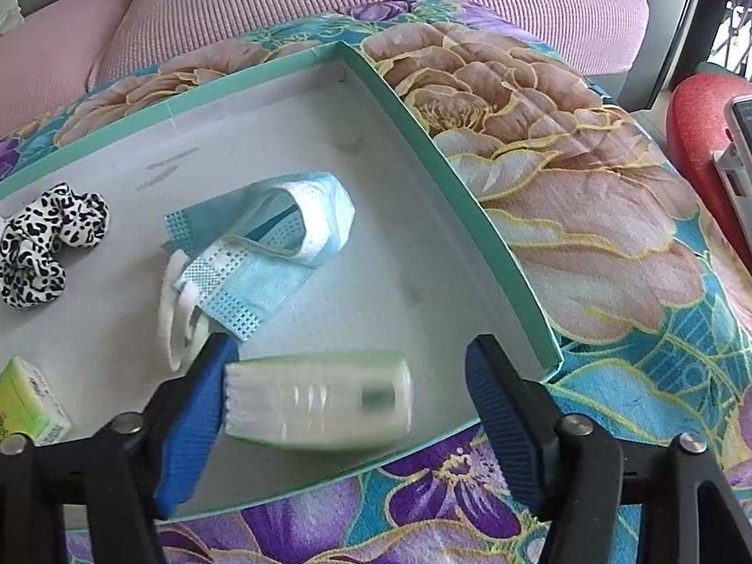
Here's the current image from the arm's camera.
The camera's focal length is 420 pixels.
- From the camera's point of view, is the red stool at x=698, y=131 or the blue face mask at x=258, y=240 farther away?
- the red stool
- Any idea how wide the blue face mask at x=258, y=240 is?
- 7.0 centimeters
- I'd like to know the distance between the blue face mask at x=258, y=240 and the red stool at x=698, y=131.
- 31.6 centimeters
